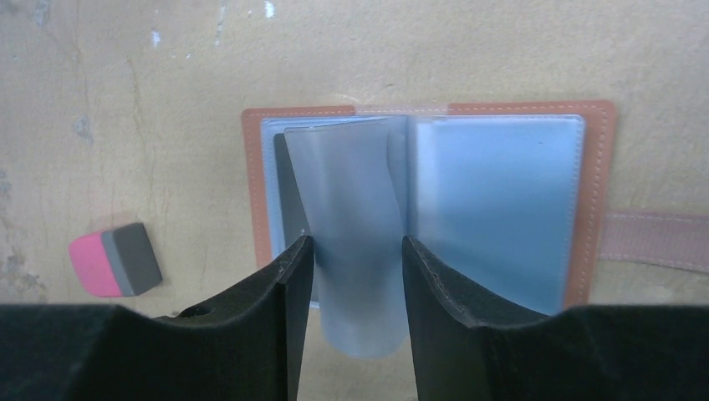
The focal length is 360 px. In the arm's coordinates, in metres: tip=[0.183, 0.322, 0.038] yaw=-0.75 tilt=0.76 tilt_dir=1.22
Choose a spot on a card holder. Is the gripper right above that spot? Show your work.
Card holder: pixel (595, 168)
Going straight down, the gripper lands at: (357, 243)
Error right in the picture ~ 0.088 m
Error up in the picture ~ 0.032 m
Picture right, in the arm's axes = (cos(yaw), sin(yaw)) = (cos(-0.75), sin(-0.75)) = (0.732, -0.682)
Picture up, in the arm's axes = (-sin(yaw), cos(yaw)) = (0.682, 0.732)
Move = error right * picture right + error up * picture up = 0.088 * (0.732, -0.682) + 0.032 * (0.682, 0.732) = (0.086, -0.037) m
New position = tip + move = (0.183, 0.322) + (0.086, -0.037) = (0.269, 0.285) m
Length of the move = sqrt(0.086**2 + (-0.037)**2) = 0.094 m
Lined up (within 0.02 m)? 0.094 >= 0.02, so no
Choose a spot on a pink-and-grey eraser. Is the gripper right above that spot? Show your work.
Pink-and-grey eraser: pixel (116, 260)
Going straight down, the gripper lands at: (357, 243)
Error right in the picture ~ -0.156 m
Error up in the picture ~ -0.031 m
Picture right, in the arm's axes = (cos(yaw), sin(yaw)) = (cos(-0.75), sin(-0.75)) = (0.732, -0.682)
Picture up, in the arm's axes = (-sin(yaw), cos(yaw)) = (0.682, 0.732)
Move = error right * picture right + error up * picture up = -0.156 * (0.732, -0.682) + (-0.031) * (0.682, 0.732) = (-0.135, 0.084) m
New position = tip + move = (0.183, 0.322) + (-0.135, 0.084) = (0.048, 0.406) m
Length of the move = sqrt((-0.135)**2 + 0.084**2) = 0.159 m
Lined up (within 0.02 m)? 0.159 >= 0.02, so no
